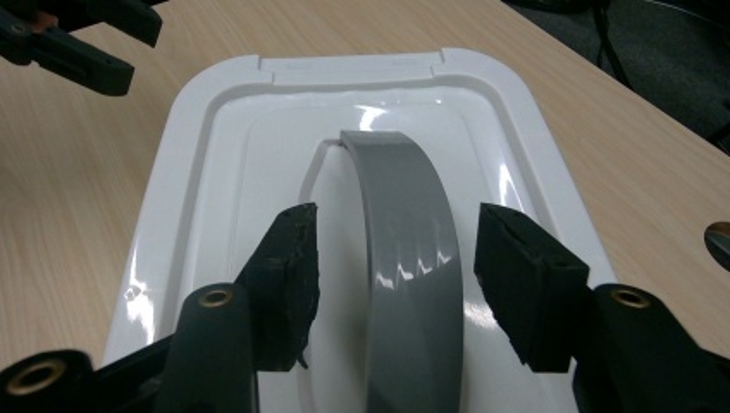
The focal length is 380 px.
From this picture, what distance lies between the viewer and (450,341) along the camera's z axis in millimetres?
87

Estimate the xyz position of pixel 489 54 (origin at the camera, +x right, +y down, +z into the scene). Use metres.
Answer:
(0.133, -0.161, 0.395)

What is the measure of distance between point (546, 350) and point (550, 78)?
37.4cm

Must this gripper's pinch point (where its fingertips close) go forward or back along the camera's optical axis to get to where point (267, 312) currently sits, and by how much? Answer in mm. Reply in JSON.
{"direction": "back", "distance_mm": 38}

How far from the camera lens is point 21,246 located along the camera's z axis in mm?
275

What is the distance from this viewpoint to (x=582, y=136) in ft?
1.116

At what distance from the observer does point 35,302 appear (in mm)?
255

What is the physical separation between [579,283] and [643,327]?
0.043 feet

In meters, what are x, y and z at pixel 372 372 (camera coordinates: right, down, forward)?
(0.002, 0.038, 0.086)

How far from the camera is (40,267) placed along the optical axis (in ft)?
0.877

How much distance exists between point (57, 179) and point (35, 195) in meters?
0.019

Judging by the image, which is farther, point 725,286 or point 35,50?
point 725,286

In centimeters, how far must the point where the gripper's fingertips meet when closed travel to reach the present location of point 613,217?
26.7

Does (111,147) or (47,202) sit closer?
(47,202)

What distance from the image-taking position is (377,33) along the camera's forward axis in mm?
410

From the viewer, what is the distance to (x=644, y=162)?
327 millimetres

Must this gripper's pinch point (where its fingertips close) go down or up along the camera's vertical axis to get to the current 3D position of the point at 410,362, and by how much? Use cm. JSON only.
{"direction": "down", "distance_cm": 3.0}

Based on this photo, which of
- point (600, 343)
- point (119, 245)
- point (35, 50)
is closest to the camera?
point (600, 343)

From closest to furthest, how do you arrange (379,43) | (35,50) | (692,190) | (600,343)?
(600,343) → (35,50) → (692,190) → (379,43)

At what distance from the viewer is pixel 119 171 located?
31.0 centimetres

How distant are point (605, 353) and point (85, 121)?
416mm

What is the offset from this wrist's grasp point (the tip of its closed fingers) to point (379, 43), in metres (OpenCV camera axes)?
(0.008, -0.181, 0.289)

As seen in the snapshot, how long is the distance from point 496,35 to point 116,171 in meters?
0.402

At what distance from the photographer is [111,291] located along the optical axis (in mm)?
260

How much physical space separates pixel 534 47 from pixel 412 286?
0.396 m

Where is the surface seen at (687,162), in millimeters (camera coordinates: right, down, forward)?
(286, -39, 328)

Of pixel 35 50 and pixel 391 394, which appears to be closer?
pixel 391 394
